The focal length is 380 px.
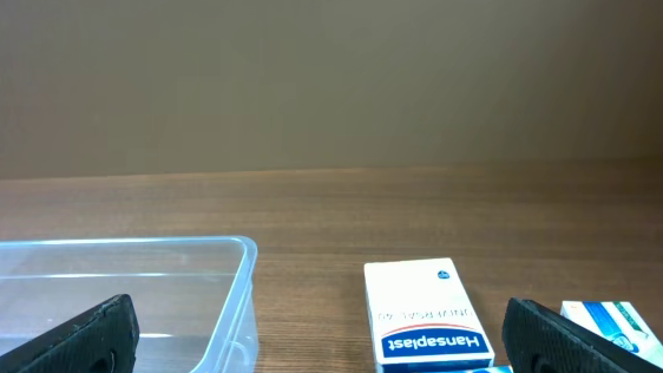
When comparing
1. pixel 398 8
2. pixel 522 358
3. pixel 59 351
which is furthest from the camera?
pixel 398 8

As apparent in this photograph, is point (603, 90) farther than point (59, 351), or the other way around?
point (603, 90)

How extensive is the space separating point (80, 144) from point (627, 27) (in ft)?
2.81

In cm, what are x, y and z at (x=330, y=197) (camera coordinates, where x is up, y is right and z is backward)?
(-1.6, -0.1, -55.2)

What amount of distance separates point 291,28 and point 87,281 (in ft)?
1.32

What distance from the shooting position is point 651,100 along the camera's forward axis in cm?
56.3

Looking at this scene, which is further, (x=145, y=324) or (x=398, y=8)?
(x=398, y=8)

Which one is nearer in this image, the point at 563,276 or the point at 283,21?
the point at 563,276

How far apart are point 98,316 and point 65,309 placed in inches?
12.83

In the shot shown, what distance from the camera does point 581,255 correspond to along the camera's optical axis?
404mm

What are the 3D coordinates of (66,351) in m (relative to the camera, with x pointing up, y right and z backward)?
(-0.030, -0.048, -0.069)

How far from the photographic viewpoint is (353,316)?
1.139ft

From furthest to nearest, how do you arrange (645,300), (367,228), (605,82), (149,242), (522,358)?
(605,82) → (367,228) → (645,300) → (149,242) → (522,358)

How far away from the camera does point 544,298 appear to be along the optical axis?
354 millimetres

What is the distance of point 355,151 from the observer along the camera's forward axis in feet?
2.05

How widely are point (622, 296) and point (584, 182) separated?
247 mm

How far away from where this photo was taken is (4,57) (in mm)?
576

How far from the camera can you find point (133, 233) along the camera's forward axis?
1.630 ft

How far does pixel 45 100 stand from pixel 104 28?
0.17m

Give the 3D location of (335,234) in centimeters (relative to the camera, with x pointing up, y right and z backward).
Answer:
(-5.8, 0.5, -46.8)

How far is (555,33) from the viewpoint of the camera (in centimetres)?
52.5

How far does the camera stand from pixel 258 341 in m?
0.33

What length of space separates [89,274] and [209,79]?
1.166 ft
